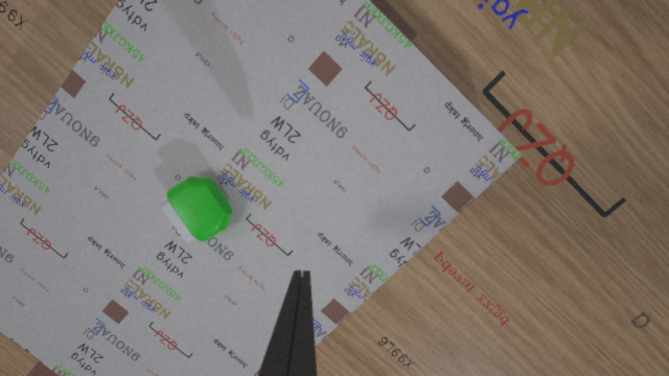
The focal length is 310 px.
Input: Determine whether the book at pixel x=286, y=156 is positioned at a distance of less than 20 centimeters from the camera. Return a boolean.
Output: True
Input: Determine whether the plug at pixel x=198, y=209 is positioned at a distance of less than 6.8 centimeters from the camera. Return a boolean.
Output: False
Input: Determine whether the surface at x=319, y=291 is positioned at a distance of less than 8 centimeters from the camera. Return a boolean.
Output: False
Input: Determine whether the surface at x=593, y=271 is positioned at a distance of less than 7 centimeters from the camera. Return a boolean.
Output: False
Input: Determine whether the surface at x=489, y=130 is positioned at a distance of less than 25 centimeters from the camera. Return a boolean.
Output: True
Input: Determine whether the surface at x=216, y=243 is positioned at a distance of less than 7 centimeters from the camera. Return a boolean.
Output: False
